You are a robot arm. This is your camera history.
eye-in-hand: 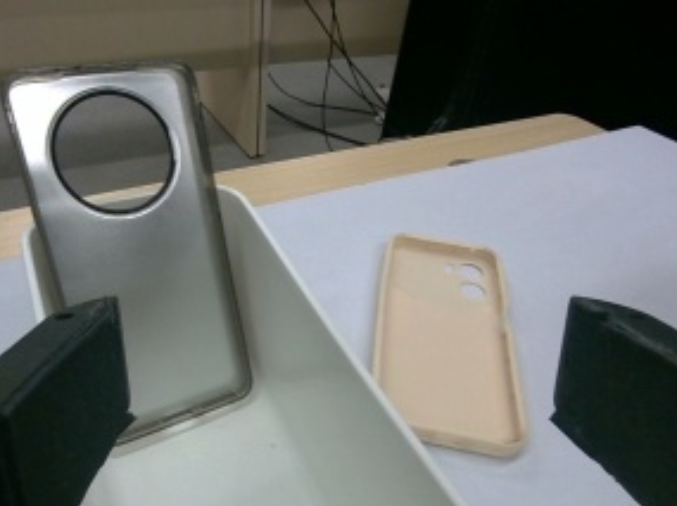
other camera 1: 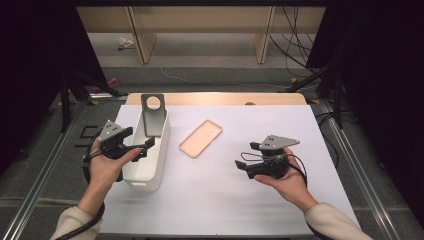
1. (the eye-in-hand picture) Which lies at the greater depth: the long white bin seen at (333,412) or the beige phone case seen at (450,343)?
The beige phone case
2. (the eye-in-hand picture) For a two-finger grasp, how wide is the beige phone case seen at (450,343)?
8.6 cm
